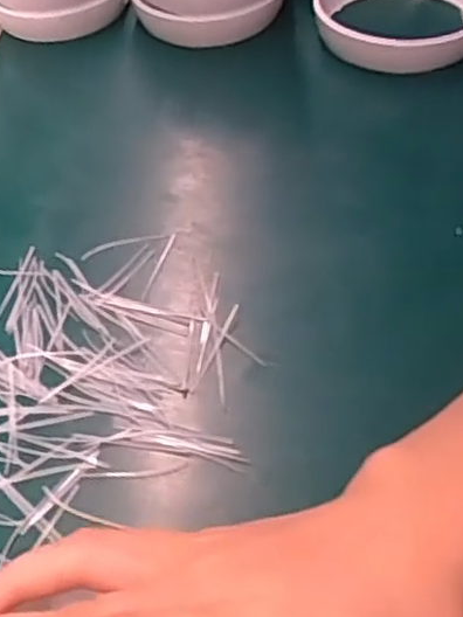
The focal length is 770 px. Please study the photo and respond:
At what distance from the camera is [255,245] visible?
0.426m

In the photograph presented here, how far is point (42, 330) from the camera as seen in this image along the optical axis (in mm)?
388

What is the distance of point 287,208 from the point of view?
448mm

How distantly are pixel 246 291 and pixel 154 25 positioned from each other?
0.254 m

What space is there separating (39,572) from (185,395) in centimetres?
15.5

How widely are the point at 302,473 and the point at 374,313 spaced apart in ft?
0.324

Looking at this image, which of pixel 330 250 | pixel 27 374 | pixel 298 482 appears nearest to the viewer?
pixel 298 482

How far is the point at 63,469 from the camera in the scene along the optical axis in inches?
13.36

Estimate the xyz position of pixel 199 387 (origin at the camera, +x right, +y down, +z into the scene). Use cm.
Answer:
(-1.6, 3.7, 36.8)

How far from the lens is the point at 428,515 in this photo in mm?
241

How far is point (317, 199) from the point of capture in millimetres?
453

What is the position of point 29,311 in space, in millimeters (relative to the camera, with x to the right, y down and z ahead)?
(-107, 2, 396)

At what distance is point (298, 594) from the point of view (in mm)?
201

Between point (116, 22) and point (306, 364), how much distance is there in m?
0.355

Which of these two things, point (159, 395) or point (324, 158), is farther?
point (324, 158)

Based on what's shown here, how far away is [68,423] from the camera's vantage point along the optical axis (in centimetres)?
35.5

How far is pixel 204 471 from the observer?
0.340 meters

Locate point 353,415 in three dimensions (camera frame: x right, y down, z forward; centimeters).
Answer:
(5.3, 4.7, 35.6)

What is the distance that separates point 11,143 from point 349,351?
27.0 cm

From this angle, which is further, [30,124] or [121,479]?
[30,124]

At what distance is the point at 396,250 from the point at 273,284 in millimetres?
71

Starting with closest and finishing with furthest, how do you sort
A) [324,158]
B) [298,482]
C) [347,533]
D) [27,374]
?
[347,533] < [298,482] < [27,374] < [324,158]
